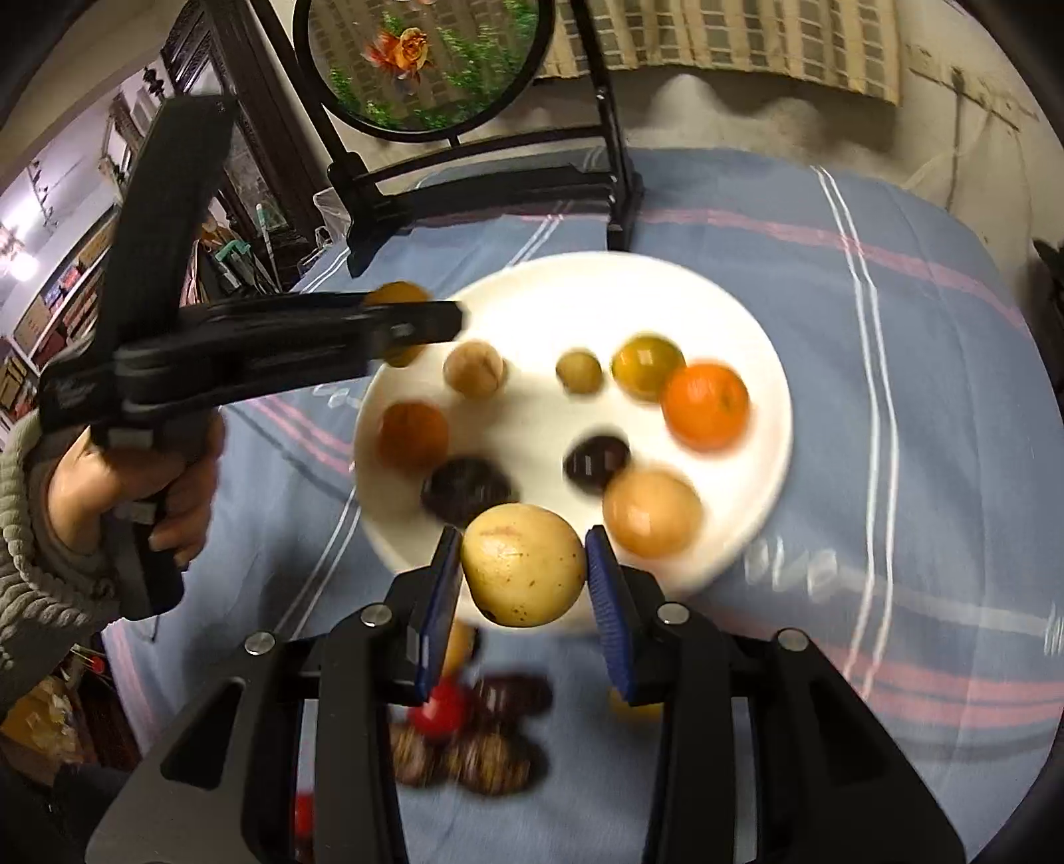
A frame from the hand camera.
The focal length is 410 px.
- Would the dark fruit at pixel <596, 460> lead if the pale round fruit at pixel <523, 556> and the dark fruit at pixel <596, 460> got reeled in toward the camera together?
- No
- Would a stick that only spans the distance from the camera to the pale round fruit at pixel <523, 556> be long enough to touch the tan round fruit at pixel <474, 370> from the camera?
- No
